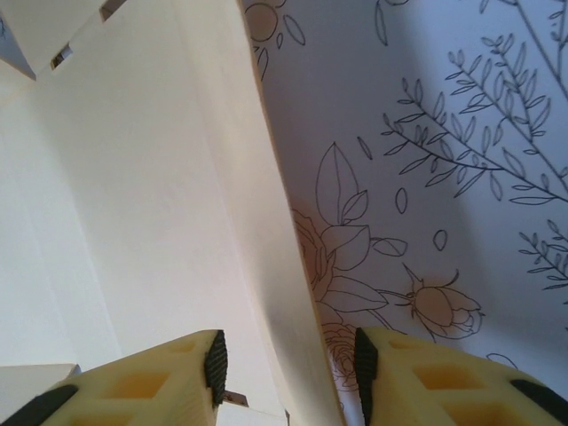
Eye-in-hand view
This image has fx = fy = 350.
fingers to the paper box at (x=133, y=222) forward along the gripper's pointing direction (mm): 62
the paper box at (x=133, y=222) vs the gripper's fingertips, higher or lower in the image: higher
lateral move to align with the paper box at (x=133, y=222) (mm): left 66
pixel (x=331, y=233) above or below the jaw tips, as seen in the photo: above
